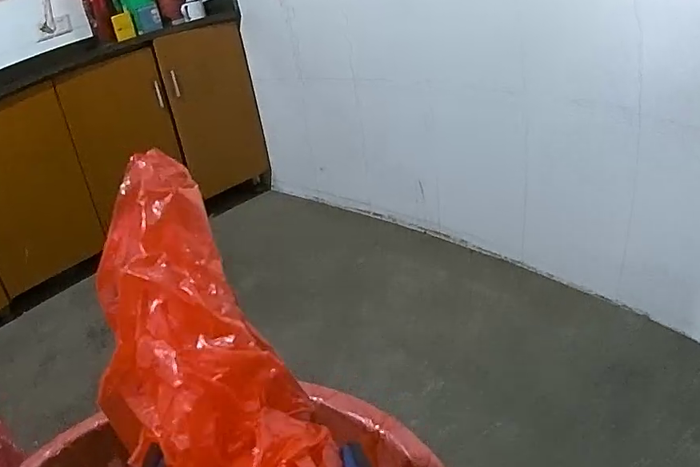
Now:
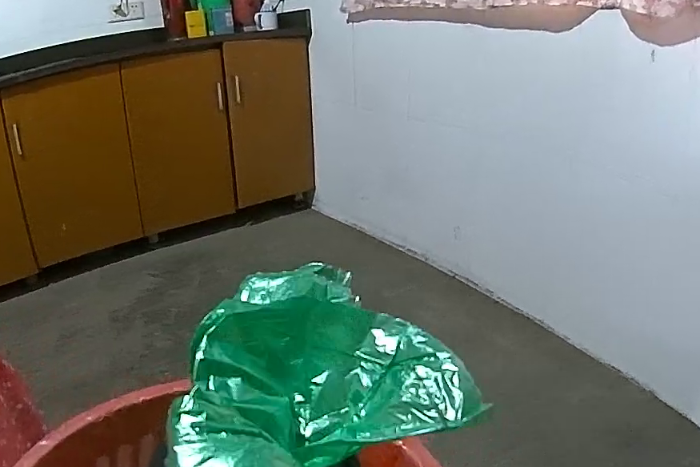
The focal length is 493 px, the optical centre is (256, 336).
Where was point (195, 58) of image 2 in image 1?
[128, 61]
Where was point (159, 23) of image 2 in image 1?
[88, 33]
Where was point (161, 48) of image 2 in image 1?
[92, 57]
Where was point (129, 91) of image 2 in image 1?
[67, 106]
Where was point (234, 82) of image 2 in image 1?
[170, 77]
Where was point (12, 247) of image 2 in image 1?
out of view
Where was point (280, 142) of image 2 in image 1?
[228, 128]
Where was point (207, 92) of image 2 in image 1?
[146, 92]
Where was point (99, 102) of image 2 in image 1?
[39, 123]
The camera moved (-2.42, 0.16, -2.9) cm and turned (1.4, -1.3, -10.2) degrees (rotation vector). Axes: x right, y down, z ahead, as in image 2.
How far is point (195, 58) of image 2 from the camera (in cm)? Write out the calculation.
In image 1: (128, 61)
Lens distortion: too large to triangulate
Estimated depth ≈ 153.4 cm
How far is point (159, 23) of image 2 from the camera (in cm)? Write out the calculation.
In image 1: (88, 33)
Lens distortion: too large to triangulate
Estimated depth ≈ 187.3 cm
